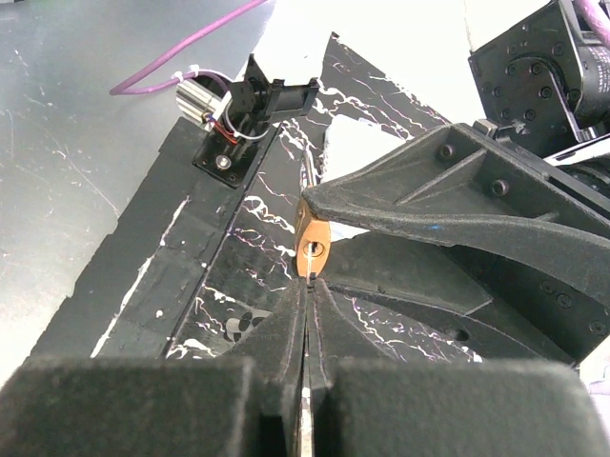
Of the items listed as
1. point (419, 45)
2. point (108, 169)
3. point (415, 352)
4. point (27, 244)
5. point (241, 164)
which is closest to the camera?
point (27, 244)

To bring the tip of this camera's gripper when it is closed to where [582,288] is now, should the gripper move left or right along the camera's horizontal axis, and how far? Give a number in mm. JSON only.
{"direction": "right", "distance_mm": 104}

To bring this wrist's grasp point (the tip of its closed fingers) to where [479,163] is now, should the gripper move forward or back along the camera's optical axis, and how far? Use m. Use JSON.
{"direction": "forward", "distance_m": 0.022}

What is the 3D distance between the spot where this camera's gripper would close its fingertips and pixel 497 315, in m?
0.092

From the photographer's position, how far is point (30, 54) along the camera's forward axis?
50.1 centimetres

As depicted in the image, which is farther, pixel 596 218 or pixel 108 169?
pixel 108 169

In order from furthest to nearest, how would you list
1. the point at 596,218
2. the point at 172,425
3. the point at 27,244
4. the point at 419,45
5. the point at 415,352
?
the point at 419,45 → the point at 415,352 → the point at 27,244 → the point at 596,218 → the point at 172,425

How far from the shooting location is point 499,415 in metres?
0.030

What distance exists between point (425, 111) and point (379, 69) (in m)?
0.119

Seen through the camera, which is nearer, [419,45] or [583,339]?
[583,339]

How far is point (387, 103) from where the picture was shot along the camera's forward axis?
2.448 feet

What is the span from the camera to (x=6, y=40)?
0.493 m

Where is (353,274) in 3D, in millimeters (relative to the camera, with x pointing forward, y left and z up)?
(177, -21, -20)

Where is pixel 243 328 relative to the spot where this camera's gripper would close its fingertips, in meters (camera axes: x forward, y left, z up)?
(0.362, 0.071, -0.105)

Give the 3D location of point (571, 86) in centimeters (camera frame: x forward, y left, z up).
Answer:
(20.3, -13.3, 7.1)

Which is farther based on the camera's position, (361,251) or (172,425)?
(361,251)

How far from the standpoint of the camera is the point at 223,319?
50.4cm

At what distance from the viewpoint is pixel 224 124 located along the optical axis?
22.63 inches

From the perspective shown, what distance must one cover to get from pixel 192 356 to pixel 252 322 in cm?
8.2

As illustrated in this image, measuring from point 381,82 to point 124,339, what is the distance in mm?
599

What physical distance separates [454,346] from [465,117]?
1.479 ft

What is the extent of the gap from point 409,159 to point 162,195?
406 mm

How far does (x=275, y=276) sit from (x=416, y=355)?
24.7 cm

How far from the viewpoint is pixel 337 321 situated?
10.0 cm

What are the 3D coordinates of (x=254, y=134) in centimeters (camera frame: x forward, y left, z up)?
(56.9, 7.0, 12.8)

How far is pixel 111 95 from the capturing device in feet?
1.732

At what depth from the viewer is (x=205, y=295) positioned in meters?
0.504
